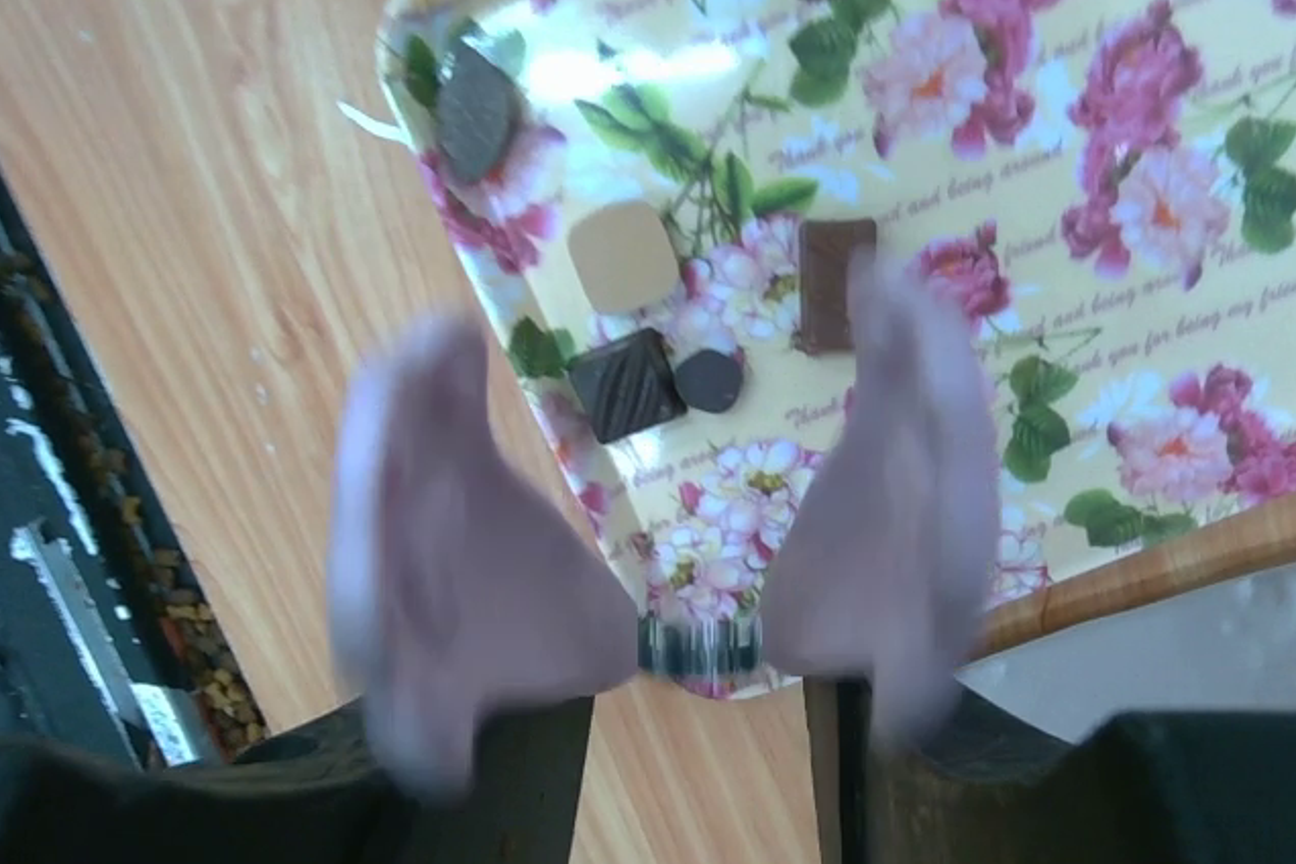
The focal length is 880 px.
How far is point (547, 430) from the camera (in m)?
0.240
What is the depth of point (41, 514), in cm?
26.6
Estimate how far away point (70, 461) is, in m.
0.266
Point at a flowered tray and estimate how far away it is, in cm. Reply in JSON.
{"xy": [1242, 200], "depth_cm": 23.6}
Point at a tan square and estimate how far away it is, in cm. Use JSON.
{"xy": [618, 241], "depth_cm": 23.2}
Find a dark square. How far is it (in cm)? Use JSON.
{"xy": [624, 380], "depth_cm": 23.5}
